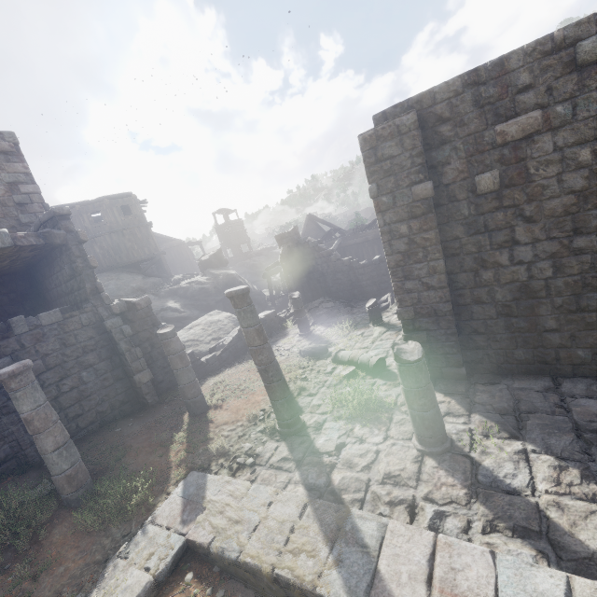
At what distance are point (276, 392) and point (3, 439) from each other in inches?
282

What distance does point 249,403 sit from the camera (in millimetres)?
9617

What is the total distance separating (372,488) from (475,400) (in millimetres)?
3281

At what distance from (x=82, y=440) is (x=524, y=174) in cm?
1320

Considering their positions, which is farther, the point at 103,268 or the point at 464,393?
the point at 103,268

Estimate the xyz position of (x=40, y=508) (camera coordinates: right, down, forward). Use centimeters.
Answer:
(-537, 438, 621)

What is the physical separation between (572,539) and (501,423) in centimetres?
232

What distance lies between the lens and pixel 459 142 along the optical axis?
6387mm

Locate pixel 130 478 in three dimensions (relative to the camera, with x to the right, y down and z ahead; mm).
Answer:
(-4021, 4311, 7129)

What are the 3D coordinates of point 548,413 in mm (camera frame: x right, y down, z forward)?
(4979, 2290, 5934)

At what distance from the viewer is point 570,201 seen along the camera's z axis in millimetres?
5863

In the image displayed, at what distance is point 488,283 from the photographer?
6977 millimetres

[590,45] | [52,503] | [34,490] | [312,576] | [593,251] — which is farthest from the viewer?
[34,490]

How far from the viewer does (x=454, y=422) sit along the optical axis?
21.0ft

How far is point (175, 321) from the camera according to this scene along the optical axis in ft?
67.9

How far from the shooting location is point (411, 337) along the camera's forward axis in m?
8.02

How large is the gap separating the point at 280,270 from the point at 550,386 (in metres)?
23.7

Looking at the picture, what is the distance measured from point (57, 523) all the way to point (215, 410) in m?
4.22

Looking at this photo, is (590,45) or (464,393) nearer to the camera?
(590,45)

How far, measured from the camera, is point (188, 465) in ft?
23.7

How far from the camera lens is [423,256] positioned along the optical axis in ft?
23.5

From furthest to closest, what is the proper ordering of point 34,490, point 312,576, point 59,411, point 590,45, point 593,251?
point 59,411 → point 34,490 → point 593,251 → point 590,45 → point 312,576

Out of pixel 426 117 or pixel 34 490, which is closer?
pixel 426 117
